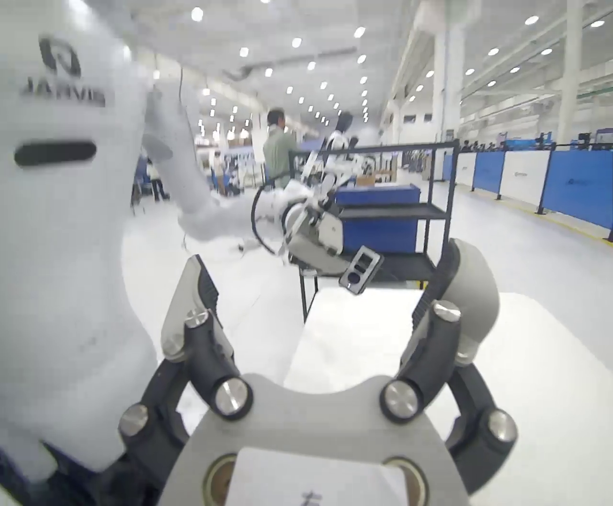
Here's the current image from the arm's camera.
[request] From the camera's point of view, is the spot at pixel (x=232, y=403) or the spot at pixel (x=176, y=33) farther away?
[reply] The spot at pixel (x=176, y=33) is deeper.
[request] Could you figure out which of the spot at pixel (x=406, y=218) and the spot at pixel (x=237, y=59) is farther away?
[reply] I'd go with the spot at pixel (x=237, y=59).
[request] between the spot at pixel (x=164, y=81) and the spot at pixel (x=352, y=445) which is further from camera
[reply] It's the spot at pixel (x=164, y=81).
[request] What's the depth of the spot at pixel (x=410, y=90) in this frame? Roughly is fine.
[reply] 17 feet from the camera.
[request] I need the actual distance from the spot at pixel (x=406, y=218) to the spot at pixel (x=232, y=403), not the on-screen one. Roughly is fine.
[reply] It's about 4 feet.
